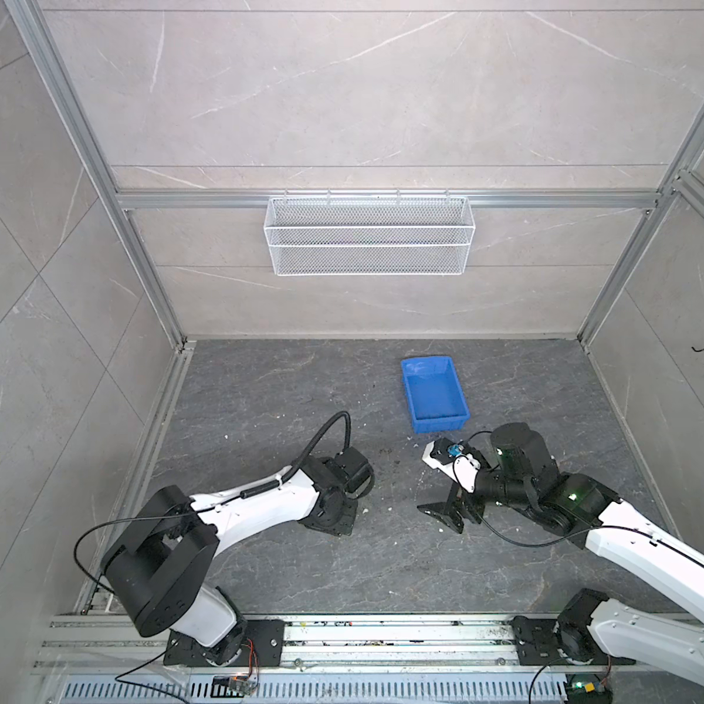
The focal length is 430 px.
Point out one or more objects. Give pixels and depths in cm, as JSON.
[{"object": "white wire mesh basket", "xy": [432, 239], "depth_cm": 90.5}, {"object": "aluminium base rail", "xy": [288, 656], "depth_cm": 73.1}]
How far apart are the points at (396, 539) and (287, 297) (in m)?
0.676
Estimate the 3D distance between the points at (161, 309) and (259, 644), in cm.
84.9
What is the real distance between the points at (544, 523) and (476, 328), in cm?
78.2
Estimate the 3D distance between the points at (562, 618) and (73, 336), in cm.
101.4
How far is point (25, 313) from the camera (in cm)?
71.4
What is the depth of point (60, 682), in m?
0.721
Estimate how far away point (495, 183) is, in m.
0.933
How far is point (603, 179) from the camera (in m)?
0.926
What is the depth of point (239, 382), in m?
1.134
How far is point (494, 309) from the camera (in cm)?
120.2
